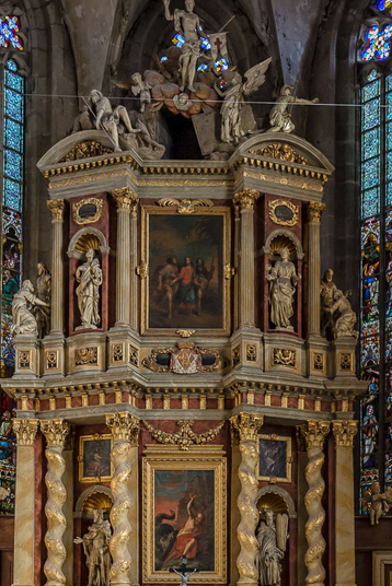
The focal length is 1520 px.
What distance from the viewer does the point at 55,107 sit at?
29.7m

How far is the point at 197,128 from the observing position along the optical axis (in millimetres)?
28330

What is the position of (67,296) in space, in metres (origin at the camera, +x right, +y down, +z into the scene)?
(-2.16, 0.06, 25.40)

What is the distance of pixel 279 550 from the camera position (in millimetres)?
24266

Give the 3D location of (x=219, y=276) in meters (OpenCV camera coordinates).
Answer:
(0.39, -0.28, 25.30)

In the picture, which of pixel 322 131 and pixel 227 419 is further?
pixel 322 131

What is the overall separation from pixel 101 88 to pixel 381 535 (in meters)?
10.3

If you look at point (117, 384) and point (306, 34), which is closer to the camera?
point (117, 384)

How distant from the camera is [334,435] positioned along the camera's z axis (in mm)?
24822

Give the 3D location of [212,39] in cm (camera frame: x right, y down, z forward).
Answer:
(29, -434, 2587)

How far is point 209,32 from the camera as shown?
31046mm

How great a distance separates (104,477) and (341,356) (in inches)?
171

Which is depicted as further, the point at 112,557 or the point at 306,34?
the point at 306,34

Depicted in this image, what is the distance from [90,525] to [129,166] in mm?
5943

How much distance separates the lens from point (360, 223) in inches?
1133

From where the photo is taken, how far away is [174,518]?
24.3m

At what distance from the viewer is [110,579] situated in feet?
78.0

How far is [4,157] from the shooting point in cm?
2895

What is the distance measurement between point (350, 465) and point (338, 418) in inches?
31.0

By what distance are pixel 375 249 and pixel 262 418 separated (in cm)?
564

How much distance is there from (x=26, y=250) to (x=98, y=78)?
369 cm
